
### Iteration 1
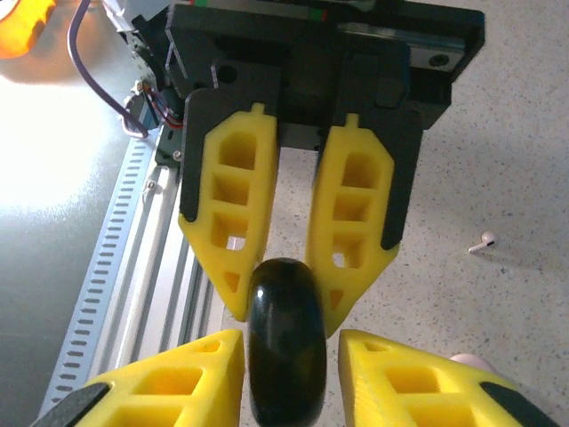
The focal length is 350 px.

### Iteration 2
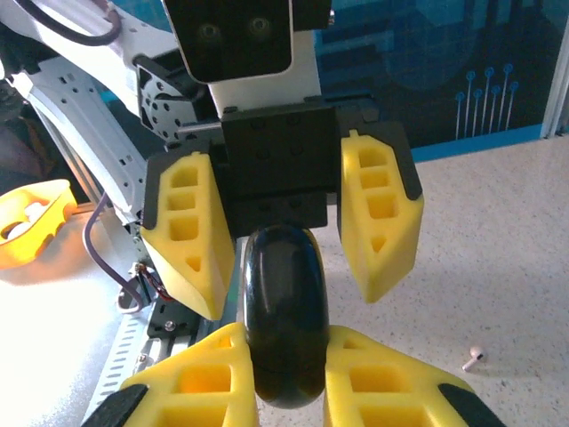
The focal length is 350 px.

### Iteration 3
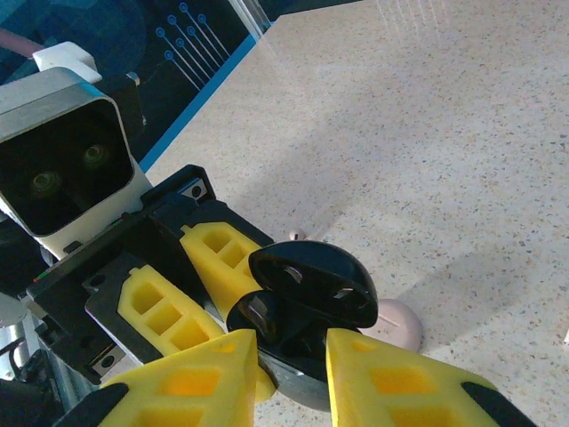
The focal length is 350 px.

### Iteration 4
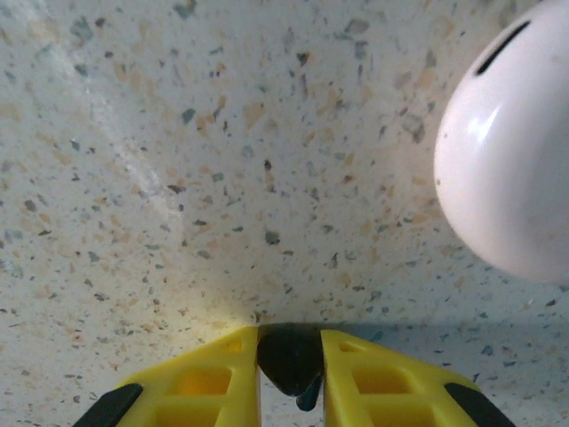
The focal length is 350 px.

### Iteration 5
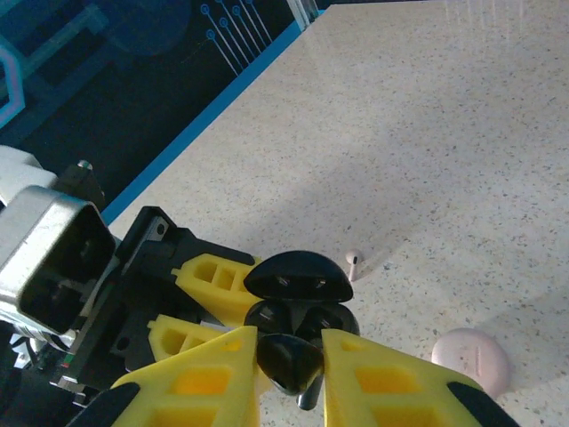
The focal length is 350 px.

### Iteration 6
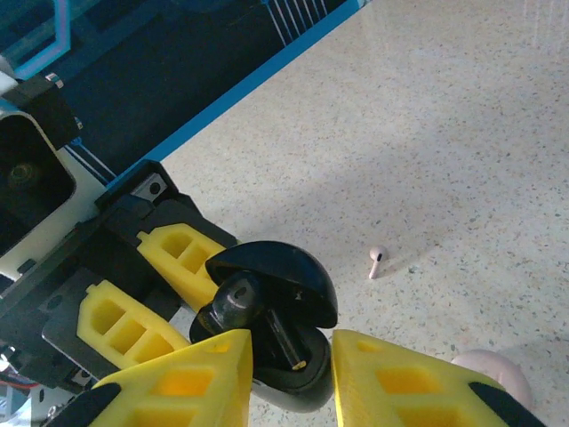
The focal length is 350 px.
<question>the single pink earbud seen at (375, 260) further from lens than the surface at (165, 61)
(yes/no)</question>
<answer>No</answer>
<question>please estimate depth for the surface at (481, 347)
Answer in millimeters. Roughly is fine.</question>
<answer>253</answer>
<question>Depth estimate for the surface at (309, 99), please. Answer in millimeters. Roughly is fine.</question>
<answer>543</answer>
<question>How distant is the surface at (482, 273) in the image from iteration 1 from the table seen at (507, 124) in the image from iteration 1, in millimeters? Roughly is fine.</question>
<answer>194</answer>
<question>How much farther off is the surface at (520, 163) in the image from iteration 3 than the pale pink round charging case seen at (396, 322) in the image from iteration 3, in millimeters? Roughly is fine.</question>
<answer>39</answer>
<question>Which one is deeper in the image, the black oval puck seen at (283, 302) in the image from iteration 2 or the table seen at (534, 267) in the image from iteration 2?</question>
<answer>table</answer>
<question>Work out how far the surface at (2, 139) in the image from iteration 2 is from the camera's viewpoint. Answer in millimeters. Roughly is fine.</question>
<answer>1821</answer>
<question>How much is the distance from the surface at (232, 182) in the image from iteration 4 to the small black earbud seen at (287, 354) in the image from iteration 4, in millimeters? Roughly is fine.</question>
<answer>45</answer>
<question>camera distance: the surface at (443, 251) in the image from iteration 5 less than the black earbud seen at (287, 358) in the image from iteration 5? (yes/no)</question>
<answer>No</answer>
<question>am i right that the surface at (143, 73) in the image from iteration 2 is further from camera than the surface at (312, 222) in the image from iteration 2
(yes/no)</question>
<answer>Yes</answer>
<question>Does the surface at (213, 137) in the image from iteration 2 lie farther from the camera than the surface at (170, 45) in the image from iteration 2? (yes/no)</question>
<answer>No</answer>
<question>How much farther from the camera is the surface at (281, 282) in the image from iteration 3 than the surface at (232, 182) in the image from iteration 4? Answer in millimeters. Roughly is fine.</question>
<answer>47</answer>
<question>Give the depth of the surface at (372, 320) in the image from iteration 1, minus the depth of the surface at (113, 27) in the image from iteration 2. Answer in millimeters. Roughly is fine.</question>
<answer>70</answer>
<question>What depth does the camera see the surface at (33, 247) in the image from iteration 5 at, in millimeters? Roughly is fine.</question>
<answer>108</answer>
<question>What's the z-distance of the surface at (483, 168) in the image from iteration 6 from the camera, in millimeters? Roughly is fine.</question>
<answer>342</answer>
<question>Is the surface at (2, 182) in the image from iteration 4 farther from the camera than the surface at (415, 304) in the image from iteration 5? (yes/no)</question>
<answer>No</answer>
